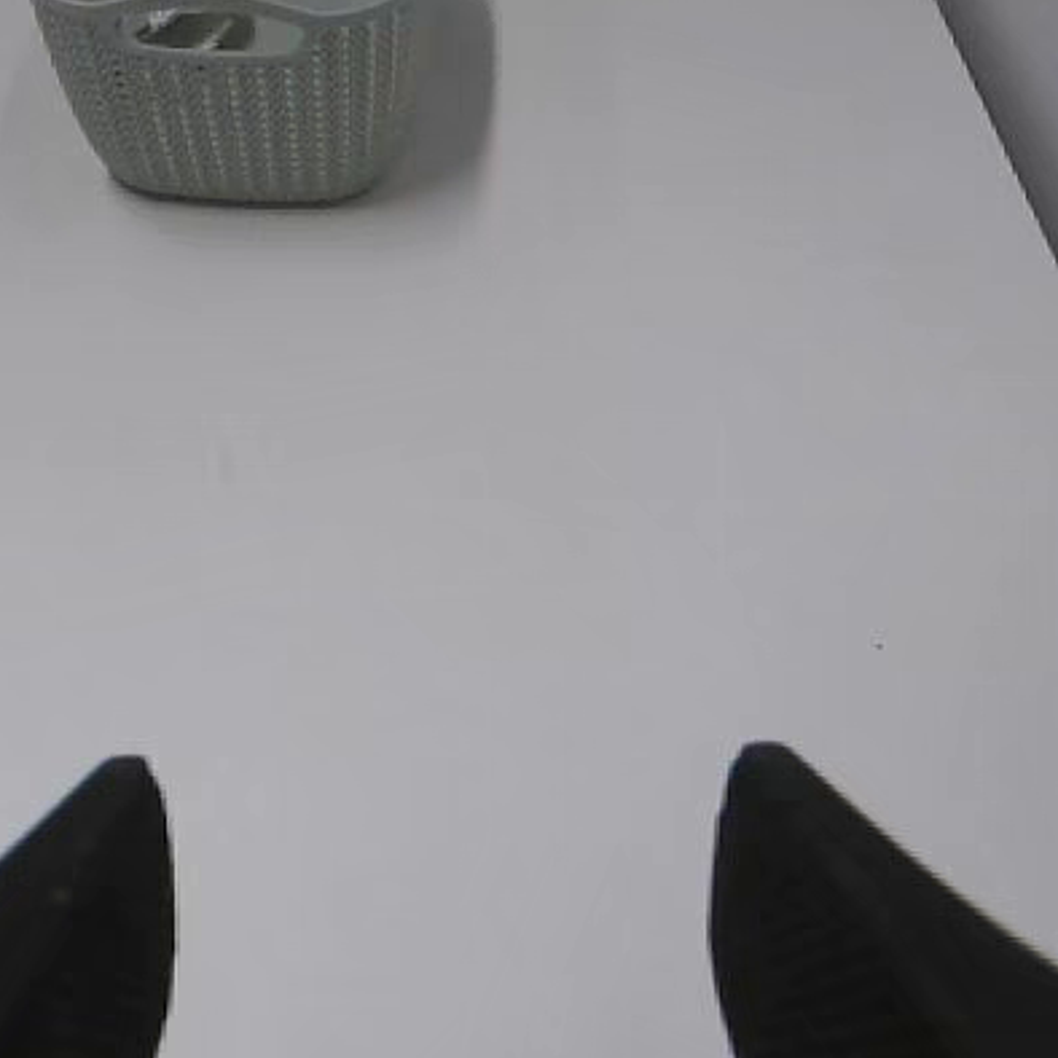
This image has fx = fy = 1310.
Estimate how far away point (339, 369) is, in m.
0.469
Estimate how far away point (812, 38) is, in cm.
59.9
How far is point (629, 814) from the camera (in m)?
0.365
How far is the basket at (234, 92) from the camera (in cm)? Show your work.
Physical size ~ 12.8 cm
Edge pixels: (65, 93), (412, 93)
Size in the image = 412 - 65 = 347 px
Depth = focal length * physical size / size in the image = 1310 * 12.8 / 347 = 48.3 cm
